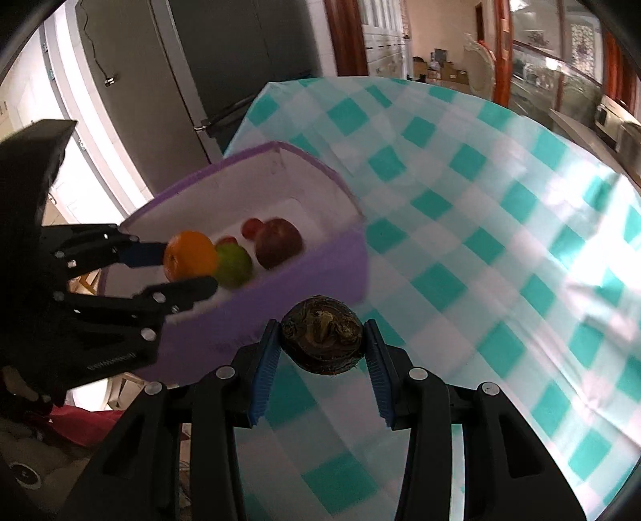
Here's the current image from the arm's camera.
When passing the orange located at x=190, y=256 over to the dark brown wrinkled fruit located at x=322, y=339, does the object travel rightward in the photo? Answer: yes
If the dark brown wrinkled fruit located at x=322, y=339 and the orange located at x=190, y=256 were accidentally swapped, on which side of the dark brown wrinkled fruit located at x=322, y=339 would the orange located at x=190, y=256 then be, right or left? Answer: right
